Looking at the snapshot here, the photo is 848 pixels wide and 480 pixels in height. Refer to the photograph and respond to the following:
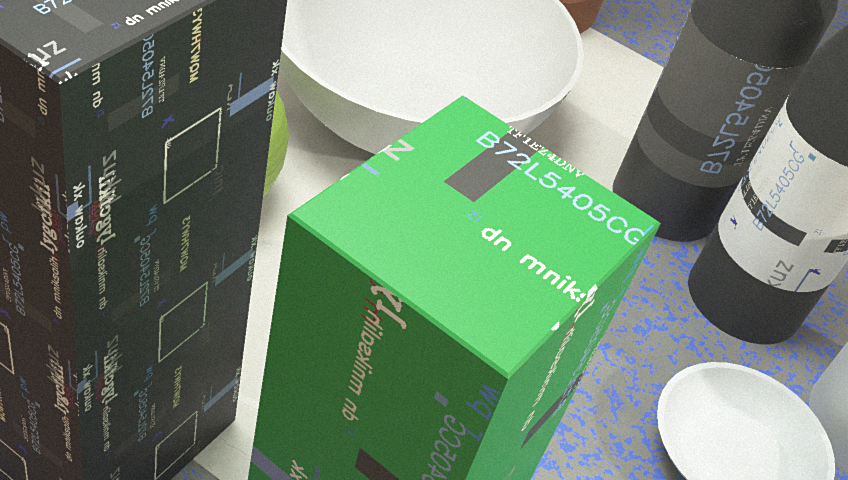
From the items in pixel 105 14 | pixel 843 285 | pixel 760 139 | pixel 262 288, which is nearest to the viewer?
pixel 105 14

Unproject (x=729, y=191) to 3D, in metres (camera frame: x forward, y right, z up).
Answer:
(0.543, 0.155, 0.025)

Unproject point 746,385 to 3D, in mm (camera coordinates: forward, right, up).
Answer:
(488, 147, -66)

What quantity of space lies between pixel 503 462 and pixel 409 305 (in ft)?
0.251

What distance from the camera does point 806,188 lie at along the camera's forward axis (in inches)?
18.02

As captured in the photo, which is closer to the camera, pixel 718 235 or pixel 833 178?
pixel 833 178

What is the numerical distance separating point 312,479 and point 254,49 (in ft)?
0.410

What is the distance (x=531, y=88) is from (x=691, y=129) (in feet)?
0.339

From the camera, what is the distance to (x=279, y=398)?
302 mm

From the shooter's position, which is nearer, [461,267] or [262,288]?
[461,267]

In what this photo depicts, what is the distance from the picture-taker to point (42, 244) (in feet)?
0.900

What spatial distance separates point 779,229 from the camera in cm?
47.6

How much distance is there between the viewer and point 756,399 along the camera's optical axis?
0.488 meters

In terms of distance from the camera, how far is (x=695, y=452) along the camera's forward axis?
1.529 feet

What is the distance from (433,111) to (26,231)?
0.339 m

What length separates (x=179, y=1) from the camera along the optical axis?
257 millimetres

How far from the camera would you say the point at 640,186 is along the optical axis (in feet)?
1.808

